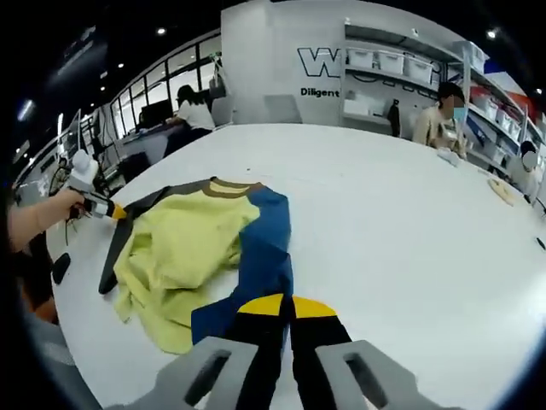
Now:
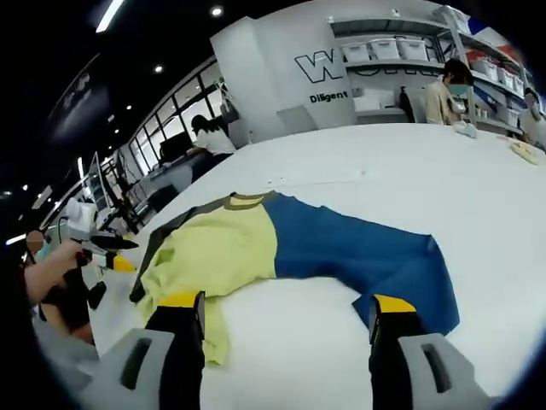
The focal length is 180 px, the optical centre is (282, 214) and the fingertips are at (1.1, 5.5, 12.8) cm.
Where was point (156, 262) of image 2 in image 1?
[131, 247]
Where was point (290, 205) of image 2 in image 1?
[276, 202]
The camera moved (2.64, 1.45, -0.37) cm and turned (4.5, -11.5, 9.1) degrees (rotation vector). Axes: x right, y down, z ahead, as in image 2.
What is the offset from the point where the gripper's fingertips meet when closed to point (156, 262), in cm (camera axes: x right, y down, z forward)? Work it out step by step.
Same point in image 1: (131, 247)
Lens distortion: too large to triangulate
Depth ≈ 25.3 cm
Right of the camera ≈ -22.3 cm
Down from the camera ≈ 8.5 cm
Offset = (right, down, depth) - fingertips = (-22.3, 8.5, 25.3) - (1.1, 5.5, 12.8) = (-23.4, 3.0, 12.5) cm
Between the fingers? no
